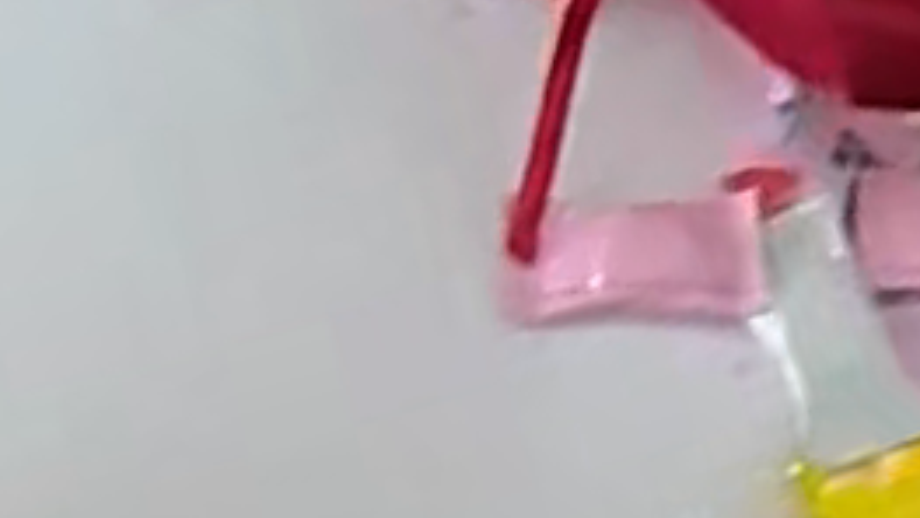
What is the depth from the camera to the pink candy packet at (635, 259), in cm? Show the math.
Opposite edges: (510, 273), (764, 269)
True size across the view ≈ 5.1 cm
Size in the image = √((764 − 510)² + (273 − 269)²) = 254 px
Focal length ≈ 2080 px
Distance from the camera = focal length × true size ÷ size in the image = 2080 × 5.1 ÷ 254 = 41.8 cm
